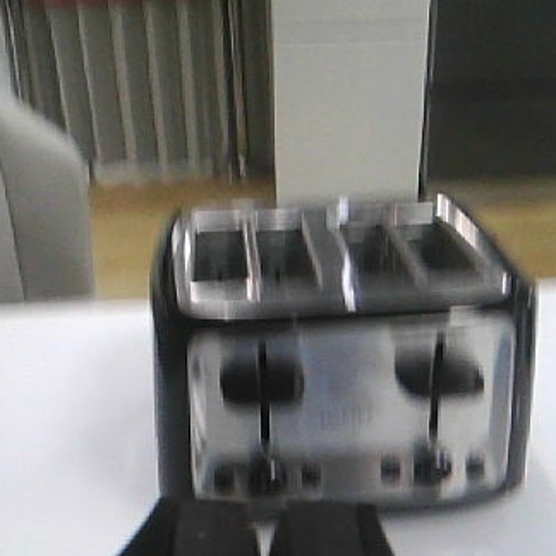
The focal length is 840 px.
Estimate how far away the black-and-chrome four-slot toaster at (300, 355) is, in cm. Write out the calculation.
Real size: about 24.3 cm
Edge pixels: (156, 361), (532, 348)
Apparent size = sqrt((532 - 156)^2 + (361 - 348)^2) = 376 px
Distance from the camera = focal length * real size / apparent size = 840 * 24.3 / 376 = 54.3 cm
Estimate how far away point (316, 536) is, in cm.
10.5
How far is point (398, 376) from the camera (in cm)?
54.4
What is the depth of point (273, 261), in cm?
61.5
